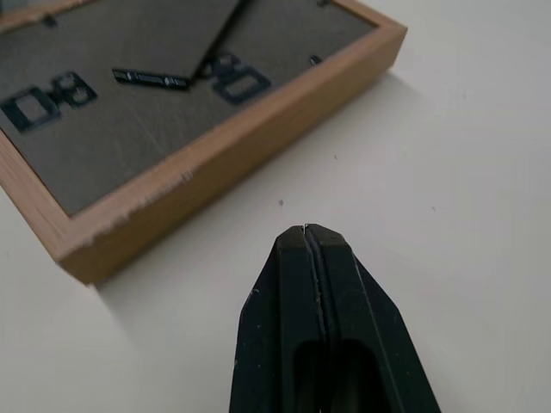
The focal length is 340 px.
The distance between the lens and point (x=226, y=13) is 6.0in.
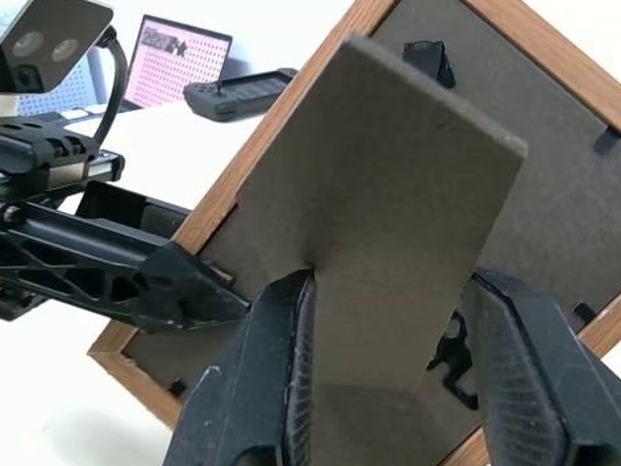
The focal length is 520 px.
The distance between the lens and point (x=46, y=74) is 6.2in.
